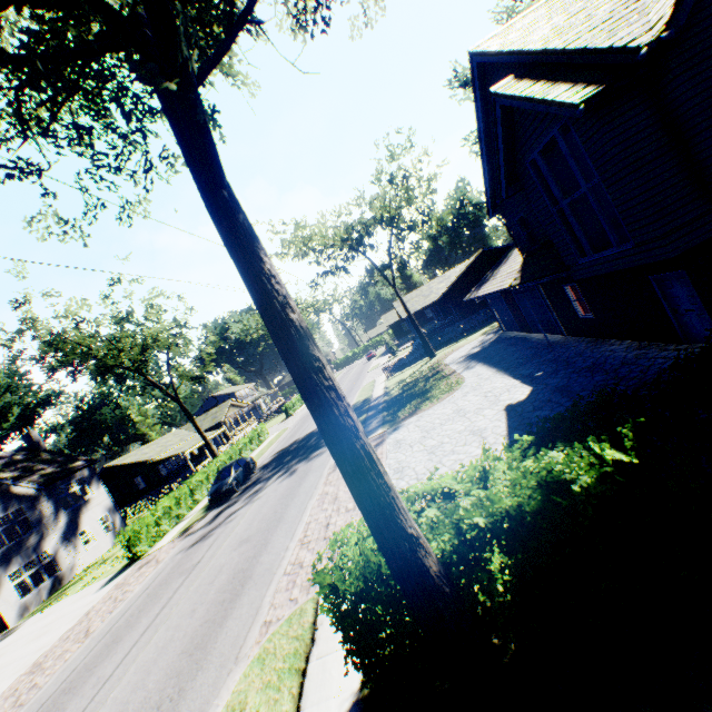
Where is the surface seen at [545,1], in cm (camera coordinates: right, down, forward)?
(609, -1137, 1142)

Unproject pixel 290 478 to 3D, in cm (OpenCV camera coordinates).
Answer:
(-355, 671, 1944)

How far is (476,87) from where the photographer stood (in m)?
12.6

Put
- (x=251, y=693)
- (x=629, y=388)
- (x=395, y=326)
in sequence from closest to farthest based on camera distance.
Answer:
1. (x=251, y=693)
2. (x=629, y=388)
3. (x=395, y=326)

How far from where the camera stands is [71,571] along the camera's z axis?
25.9 metres

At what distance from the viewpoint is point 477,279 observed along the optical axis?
38.3 meters

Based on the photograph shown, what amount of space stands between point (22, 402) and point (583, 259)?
80657 millimetres

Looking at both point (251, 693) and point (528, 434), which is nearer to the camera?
point (528, 434)

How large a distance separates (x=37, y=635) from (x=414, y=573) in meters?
23.3

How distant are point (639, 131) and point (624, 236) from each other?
448 cm

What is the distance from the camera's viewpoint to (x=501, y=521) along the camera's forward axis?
4.51 meters

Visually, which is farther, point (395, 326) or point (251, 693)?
point (395, 326)

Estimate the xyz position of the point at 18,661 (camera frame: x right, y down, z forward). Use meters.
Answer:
(-14.40, 13.02, 15.18)

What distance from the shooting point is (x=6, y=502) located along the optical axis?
2444cm

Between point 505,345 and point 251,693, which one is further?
point 505,345

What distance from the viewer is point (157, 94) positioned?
5.39 m

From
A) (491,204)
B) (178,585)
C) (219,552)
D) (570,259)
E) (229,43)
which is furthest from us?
(491,204)

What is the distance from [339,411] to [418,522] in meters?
2.21

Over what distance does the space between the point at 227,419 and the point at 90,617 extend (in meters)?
49.8

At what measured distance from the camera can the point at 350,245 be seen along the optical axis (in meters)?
35.6

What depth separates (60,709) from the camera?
9.73 metres

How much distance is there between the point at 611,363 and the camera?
1180 cm

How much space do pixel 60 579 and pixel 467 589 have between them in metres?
32.6
